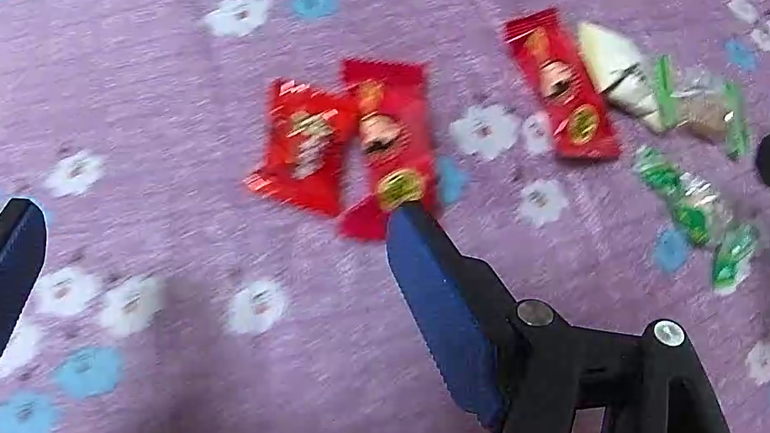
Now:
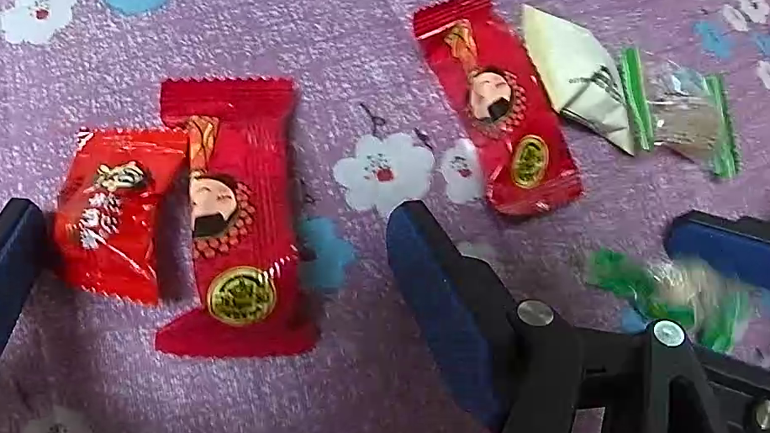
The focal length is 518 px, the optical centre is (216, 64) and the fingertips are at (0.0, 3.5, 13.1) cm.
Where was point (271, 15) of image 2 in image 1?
[409, 23]
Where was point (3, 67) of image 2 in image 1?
[216, 49]
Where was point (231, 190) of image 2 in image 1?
[395, 123]
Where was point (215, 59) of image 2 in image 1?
[372, 51]
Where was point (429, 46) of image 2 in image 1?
[515, 48]
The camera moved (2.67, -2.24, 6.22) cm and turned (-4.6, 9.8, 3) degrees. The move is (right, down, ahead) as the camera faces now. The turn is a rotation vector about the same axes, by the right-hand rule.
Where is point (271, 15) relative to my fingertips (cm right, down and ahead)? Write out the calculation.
Same point in image 1: (409, 23)
Lens distortion: too large to triangulate
Estimated depth: about 15.3 cm
Right of the camera = (x - centre x) * depth / focal length = (271 - 216) * 15.3 / 518 = 1.6 cm
Down from the camera = (y - centre y) * depth / focal length = (15 - 64) * 15.3 / 518 = -1.4 cm
Offset = (right, down, depth) - fingertips = (1.6, -1.4, 15.3) - (0.0, 3.5, 13.1) = (1.6, -4.9, 2.2) cm
Would closing now pinch that exact spot? no
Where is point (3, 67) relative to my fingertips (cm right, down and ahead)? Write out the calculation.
Same point in image 1: (216, 49)
Lens distortion: too large to triangulate
Estimated depth: about 14.4 cm
Right of the camera: about -6.3 cm
Down from the camera: about 0.1 cm
Offset = (right, down, depth) - fingertips = (-6.3, 0.1, 14.4) - (0.0, 3.5, 13.1) = (-6.3, -3.4, 1.3) cm
Would closing now pinch that exact spot? no
